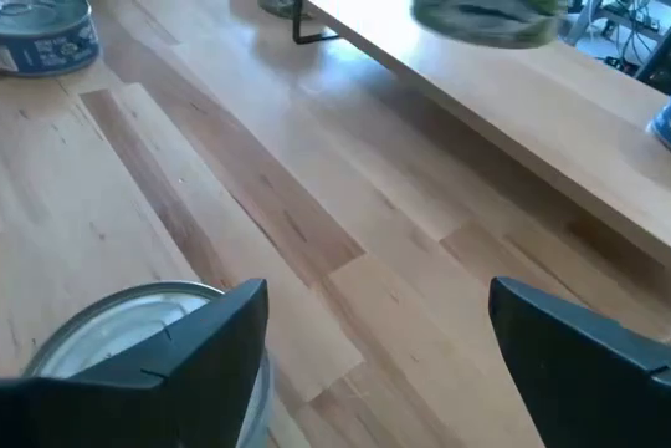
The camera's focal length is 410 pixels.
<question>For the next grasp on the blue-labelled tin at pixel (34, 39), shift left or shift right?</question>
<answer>left</answer>
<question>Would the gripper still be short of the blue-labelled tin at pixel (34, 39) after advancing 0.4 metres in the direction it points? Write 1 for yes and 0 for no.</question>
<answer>0</answer>
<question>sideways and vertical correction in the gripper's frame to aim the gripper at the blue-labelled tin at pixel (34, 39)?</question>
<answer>left by 0.233 metres, then up by 0.079 metres</answer>
